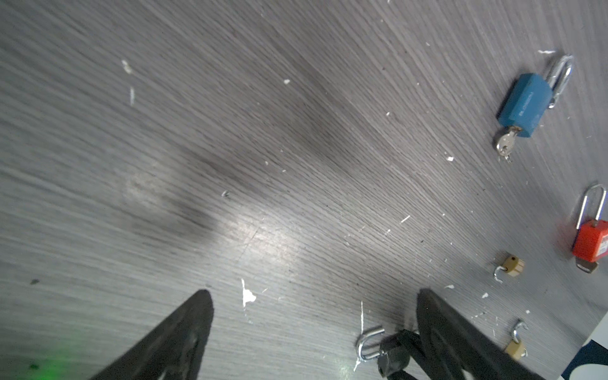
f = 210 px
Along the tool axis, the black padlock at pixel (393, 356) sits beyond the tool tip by 46 mm.
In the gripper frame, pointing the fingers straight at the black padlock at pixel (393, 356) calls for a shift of 77 mm right and 137 mm down.
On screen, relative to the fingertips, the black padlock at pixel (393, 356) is lower.
